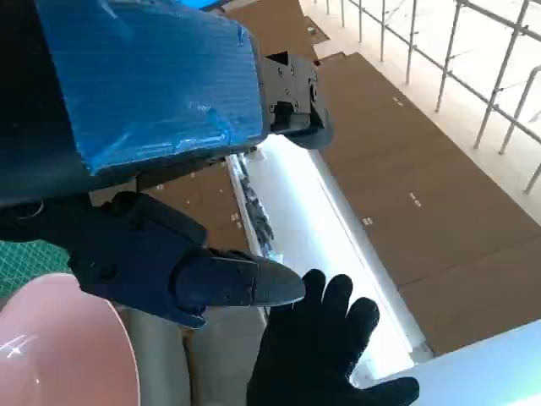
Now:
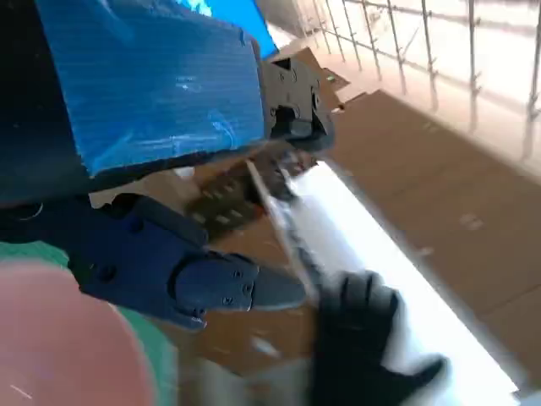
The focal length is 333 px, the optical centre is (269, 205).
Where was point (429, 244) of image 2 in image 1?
[372, 215]
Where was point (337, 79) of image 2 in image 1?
[318, 31]
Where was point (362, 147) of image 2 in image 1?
[329, 109]
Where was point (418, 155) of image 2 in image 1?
[381, 127]
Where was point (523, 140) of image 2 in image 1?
[477, 131]
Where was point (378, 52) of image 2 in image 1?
[363, 12]
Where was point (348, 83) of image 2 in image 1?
[328, 39]
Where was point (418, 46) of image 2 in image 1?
[404, 13]
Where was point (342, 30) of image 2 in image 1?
out of view
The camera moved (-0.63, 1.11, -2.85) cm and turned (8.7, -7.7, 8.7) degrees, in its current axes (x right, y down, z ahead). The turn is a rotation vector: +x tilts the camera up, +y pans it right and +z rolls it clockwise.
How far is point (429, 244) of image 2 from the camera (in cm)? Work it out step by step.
Same point in image 1: (372, 215)
Lens distortion: small
Corrected for the turn = (372, 215) rotated by (-8.7, 7.7, -8.7) degrees = (429, 248)
Disparity in y = 248 - 244 = 4 px, too small to triangulate
Estimated depth ≈ 203.7 cm
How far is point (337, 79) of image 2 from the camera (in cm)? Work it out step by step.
Same point in image 1: (318, 31)
Lens distortion: small
Corrected for the turn = (318, 31) rotated by (-8.7, 7.7, -8.7) degrees = (338, 79)
Disparity in x = 338 - 337 = 1 px, too small to triangulate
Estimated depth ≈ 430.8 cm
